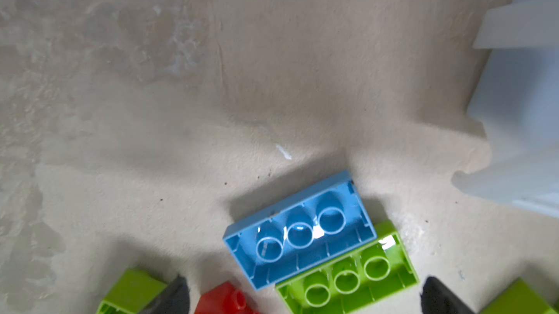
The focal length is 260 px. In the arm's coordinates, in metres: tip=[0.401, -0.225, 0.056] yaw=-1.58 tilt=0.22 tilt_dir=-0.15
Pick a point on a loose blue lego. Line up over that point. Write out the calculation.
Loose blue lego: pixel (300, 228)
Spot straight below the gripper: (300, 239)
Error right in the picture ≈ 0.000 m
Error up in the picture ≈ 0.003 m
Picture right, in the arm's axes = (cos(yaw), sin(yaw)) = (cos(-1.58), sin(-1.58)) = (-0.009, -1.000)
Picture up, in the arm's axes = (-sin(yaw), cos(yaw)) = (1.000, -0.009)
Move = error right × picture right + error up × picture up = 0.000 × (-0.009, -1.000) + 0.003 × (1.000, -0.009) = (0.003, 0.000) m
Target = tip + move = (0.401, -0.225) + (0.003, 0.000) = (0.404, -0.225) m
Distance to move = √(0.003² + 0.000²) = 0.003 m
Already lined up (within 0.02 m)? 0.003 < 0.02, so yes
